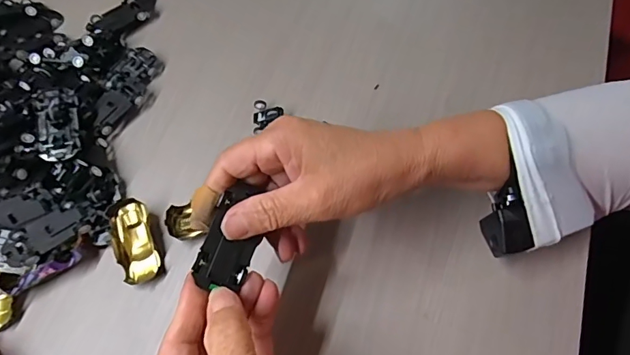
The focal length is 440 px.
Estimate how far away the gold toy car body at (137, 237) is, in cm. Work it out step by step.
Opposite edges: (126, 199), (145, 284)
Actual span ≈ 6.7 cm
Span in pixels = √((145 − 126)² + (284 − 199)²) = 87 px
Depth = focal length × actual span ÷ span in pixels = 440 × 6.7 ÷ 87 = 33.9 cm
